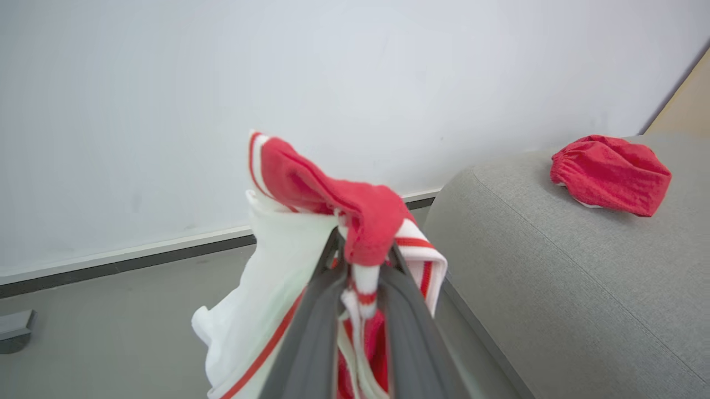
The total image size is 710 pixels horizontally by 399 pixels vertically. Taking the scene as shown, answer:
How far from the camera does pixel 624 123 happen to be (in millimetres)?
1145

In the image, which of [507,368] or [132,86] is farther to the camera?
[507,368]

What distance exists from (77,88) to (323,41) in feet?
1.32

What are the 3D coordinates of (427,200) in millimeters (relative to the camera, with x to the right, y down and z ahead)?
(246, -39, 923)

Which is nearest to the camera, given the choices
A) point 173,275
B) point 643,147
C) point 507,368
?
point 643,147

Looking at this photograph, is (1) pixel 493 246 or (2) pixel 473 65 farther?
(2) pixel 473 65

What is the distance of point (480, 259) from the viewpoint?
0.51 metres

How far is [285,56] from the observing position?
0.48 meters

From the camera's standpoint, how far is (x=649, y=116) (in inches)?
47.22

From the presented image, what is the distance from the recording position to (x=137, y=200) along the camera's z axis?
0.55 m

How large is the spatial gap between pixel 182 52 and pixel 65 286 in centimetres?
59.7

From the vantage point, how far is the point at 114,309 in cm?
56.5

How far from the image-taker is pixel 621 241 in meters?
0.39

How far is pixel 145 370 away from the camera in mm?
490

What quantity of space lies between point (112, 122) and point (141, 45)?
141 mm

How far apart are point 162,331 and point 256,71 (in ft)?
1.82

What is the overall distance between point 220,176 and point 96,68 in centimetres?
26.2

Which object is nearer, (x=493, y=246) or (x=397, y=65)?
(x=493, y=246)

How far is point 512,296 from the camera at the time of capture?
1.480ft

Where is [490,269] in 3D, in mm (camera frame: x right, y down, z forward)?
(244, 105, 487)

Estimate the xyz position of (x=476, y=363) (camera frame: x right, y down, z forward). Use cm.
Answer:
(25.7, 32.4, 56.7)

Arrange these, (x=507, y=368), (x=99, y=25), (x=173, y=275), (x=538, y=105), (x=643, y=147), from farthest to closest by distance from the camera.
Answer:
(x=538, y=105) → (x=173, y=275) → (x=507, y=368) → (x=643, y=147) → (x=99, y=25)

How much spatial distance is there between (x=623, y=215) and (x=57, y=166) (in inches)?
37.71
